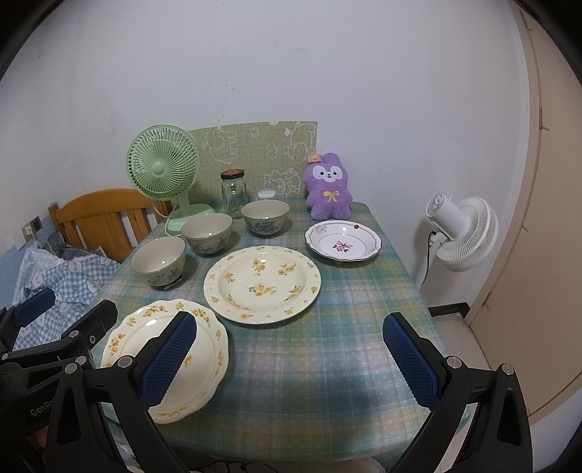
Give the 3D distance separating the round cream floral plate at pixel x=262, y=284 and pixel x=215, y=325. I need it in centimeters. approx 13.5 cm
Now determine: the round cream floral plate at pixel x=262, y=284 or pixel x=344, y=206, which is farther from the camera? I think pixel x=344, y=206.
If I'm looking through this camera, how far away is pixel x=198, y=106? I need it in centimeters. That's 59.2 cm.
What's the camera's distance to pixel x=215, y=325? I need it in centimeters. Approximately 30.4 cm.
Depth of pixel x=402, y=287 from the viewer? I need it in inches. I'd estimate 15.8 in.
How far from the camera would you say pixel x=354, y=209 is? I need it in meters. Somewhere near 0.719 m.
